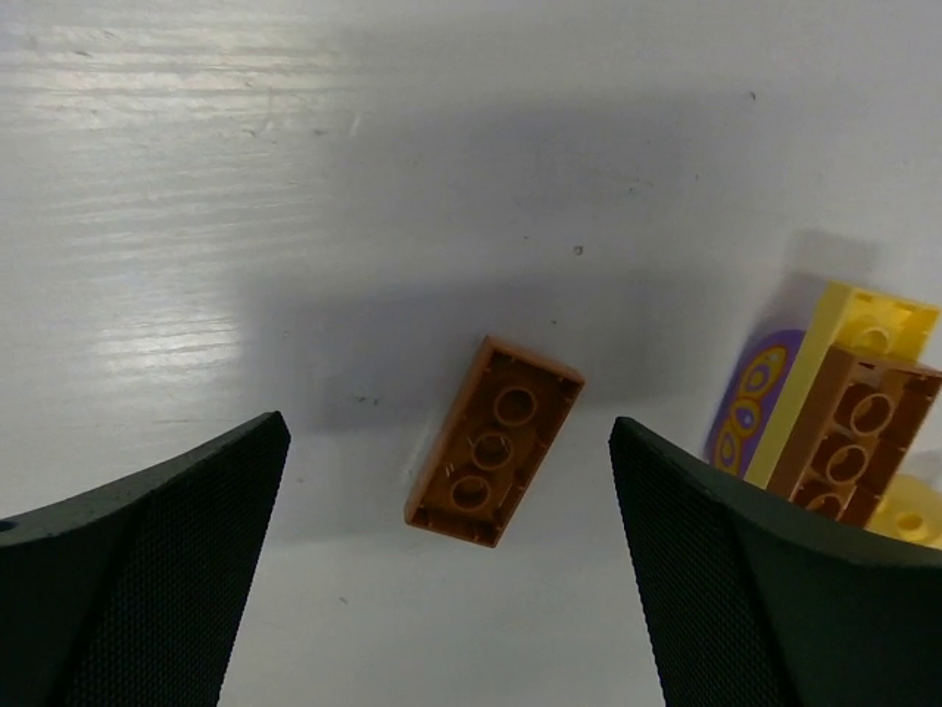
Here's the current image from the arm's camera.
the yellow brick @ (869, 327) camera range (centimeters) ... 15.6
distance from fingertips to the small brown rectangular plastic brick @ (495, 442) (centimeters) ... 3.2
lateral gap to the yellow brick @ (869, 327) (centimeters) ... right 11.5
